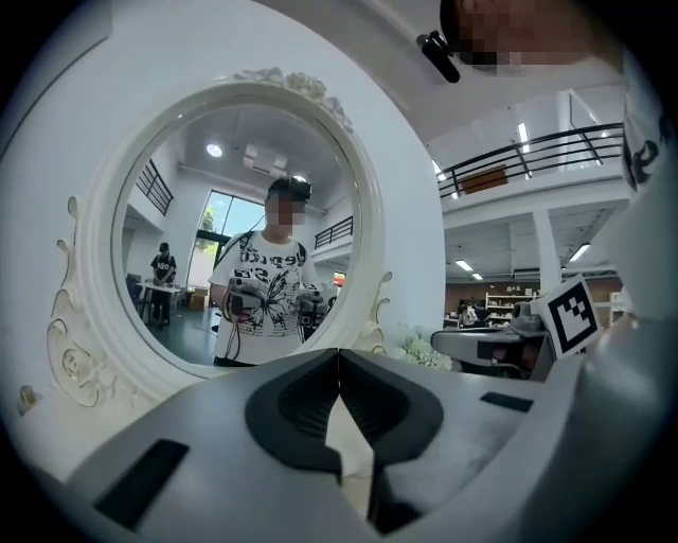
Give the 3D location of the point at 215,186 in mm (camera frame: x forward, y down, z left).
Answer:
(3598, -2459, 3550)

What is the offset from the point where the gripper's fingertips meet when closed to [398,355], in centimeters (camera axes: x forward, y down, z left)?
(24.2, 15.2, -13.7)

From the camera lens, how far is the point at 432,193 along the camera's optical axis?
0.753 metres

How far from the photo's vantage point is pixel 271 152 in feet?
10.864

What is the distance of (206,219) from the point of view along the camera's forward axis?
356.5 centimetres

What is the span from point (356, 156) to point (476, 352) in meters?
0.414

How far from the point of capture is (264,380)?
0.215 feet

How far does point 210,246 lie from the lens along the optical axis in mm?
3726

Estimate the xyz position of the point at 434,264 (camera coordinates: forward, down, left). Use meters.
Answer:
(0.666, -0.032, -0.435)

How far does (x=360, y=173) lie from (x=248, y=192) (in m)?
5.038

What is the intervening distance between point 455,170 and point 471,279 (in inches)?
149.65

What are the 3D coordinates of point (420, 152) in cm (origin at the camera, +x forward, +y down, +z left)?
(71.8, -66.9, -45.1)

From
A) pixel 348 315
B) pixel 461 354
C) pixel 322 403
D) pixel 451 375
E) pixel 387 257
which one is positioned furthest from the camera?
pixel 387 257

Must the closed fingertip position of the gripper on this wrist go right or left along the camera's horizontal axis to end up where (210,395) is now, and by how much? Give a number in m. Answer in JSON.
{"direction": "left", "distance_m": 0.064}

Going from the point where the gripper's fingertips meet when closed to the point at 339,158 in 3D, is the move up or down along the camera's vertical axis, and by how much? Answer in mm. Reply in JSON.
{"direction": "up", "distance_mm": 325}

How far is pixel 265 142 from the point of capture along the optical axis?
3131 mm

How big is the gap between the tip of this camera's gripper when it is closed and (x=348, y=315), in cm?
18.9

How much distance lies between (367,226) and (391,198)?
0.178m

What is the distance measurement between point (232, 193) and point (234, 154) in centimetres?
111.9

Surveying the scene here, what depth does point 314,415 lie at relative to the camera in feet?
0.247

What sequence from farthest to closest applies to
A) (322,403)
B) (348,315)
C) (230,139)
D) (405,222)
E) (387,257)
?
1. (230,139)
2. (405,222)
3. (387,257)
4. (348,315)
5. (322,403)

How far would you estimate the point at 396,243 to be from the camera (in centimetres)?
43.9

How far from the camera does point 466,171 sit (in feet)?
7.187

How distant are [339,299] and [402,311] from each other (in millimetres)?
232

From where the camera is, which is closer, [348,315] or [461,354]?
[461,354]

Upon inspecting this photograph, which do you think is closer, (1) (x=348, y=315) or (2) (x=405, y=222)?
(1) (x=348, y=315)

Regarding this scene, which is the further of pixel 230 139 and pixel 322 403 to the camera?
pixel 230 139
